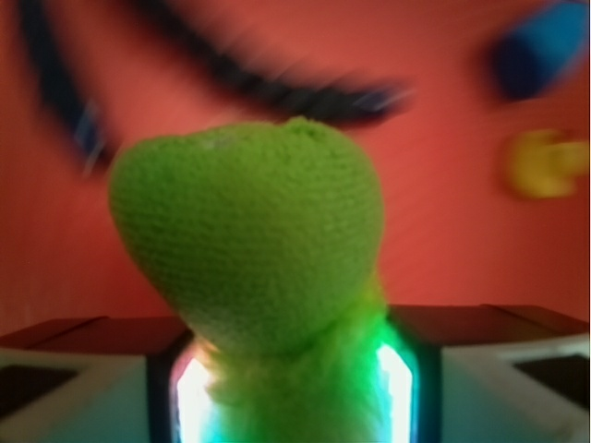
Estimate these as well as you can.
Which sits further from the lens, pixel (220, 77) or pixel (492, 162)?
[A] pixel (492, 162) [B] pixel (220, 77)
[A] pixel (492, 162)
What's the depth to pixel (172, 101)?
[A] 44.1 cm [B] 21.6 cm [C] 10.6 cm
[C] 10.6 cm
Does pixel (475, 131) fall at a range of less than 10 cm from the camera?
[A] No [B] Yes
[A] No
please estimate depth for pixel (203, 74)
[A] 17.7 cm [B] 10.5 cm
[B] 10.5 cm
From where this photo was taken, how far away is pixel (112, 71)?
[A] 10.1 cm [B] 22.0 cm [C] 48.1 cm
[A] 10.1 cm
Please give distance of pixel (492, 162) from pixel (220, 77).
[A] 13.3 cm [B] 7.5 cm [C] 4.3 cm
[A] 13.3 cm
